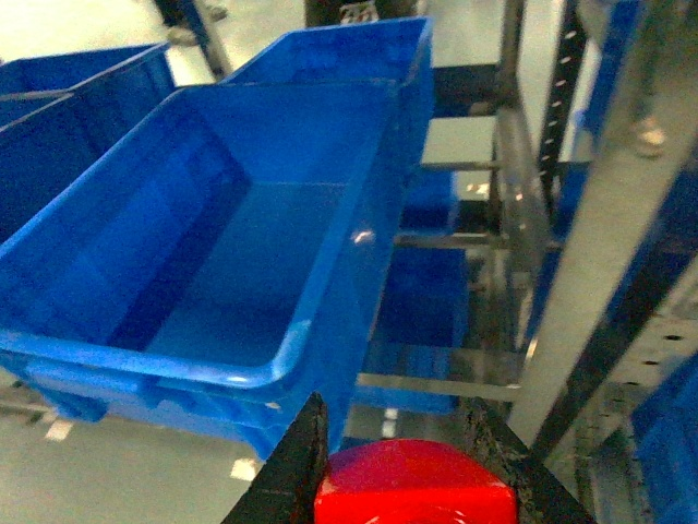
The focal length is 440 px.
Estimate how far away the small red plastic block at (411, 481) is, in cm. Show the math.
True size ~ 3.0 cm
Edge pixels: (323, 481), (501, 481)
Apparent size = 501 - 323 = 178 px
Distance = focal length * true size / apparent size = 440 * 3.0 / 178 = 7.4 cm
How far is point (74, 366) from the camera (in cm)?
31.0
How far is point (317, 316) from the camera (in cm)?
30.5
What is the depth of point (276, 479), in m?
0.07
